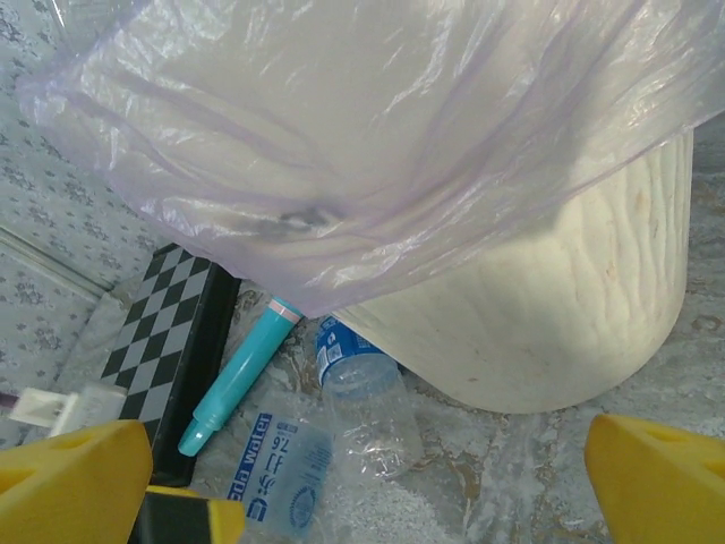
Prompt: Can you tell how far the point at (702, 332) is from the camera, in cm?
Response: 26.7 centimetres

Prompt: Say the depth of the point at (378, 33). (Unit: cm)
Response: 9.0 centimetres

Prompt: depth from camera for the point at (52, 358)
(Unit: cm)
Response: 78.1 centimetres

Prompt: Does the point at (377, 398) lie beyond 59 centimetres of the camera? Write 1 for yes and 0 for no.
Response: 0

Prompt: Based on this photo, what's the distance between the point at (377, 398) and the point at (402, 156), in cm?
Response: 25.5 centimetres

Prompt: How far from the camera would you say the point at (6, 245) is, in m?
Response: 0.756 metres

